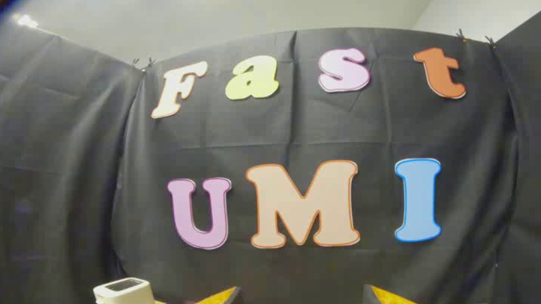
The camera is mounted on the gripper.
the point at column 280, row 128 z-depth:
84.8 centimeters
the point at column 363, row 50 z-depth:
85.4 centimeters
the point at column 297, row 161 depth estimate:
79.6 centimeters
est. distance the point at column 456, row 115 to the point at column 363, row 50:
45.7 centimeters
